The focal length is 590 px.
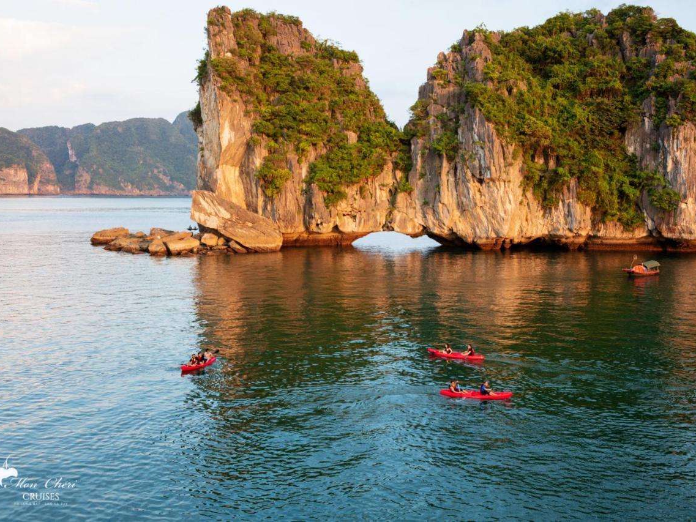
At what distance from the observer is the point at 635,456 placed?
67.5 ft

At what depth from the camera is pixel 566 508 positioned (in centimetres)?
1770

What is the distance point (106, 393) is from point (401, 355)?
583 inches

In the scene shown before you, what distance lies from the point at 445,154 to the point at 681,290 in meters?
33.8

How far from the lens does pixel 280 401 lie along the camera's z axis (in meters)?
26.1

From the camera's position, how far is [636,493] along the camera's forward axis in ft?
60.2

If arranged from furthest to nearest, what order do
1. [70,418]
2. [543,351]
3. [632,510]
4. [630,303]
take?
[630,303] > [543,351] > [70,418] > [632,510]

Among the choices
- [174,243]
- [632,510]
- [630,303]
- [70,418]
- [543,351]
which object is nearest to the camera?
[632,510]

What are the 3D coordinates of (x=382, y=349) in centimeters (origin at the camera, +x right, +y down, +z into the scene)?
(194, 501, 3333)

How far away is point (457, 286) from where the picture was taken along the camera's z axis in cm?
5155

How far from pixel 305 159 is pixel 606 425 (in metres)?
59.4

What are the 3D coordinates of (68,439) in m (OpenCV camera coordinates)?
(-10.66, 6.79, 22.84)

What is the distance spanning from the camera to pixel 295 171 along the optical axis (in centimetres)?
7673

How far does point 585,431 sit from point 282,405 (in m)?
12.4

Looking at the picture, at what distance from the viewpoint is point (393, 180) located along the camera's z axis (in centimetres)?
7942

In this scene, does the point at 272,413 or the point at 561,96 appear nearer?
the point at 272,413

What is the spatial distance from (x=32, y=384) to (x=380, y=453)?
1766 cm

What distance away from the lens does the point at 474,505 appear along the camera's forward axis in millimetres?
18095

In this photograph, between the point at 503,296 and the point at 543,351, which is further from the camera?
the point at 503,296

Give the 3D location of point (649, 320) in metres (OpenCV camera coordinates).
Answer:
(19.92, 3.97, 38.49)

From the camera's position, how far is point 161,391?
90.5 feet

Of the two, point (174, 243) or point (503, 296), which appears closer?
point (503, 296)

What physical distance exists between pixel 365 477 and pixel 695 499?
10308 millimetres
